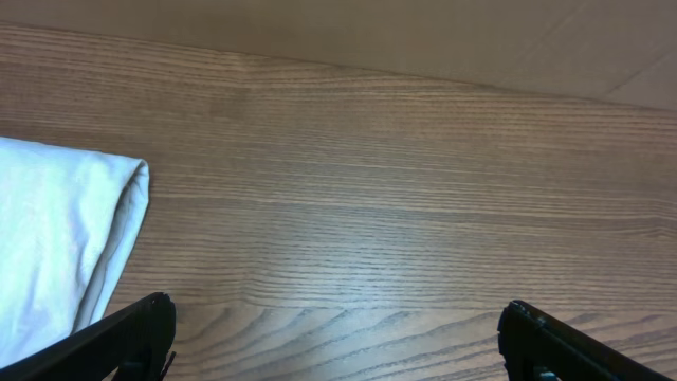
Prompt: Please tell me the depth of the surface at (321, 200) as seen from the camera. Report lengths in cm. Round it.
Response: 32cm.

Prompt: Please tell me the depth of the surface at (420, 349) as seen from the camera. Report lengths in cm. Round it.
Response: 29cm.

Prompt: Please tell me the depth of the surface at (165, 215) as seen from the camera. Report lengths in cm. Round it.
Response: 29cm.

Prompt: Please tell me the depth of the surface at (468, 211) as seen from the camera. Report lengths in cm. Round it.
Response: 34cm.

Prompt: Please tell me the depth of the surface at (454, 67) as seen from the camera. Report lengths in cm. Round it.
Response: 38cm.

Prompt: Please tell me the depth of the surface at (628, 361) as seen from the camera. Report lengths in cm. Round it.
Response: 6cm.

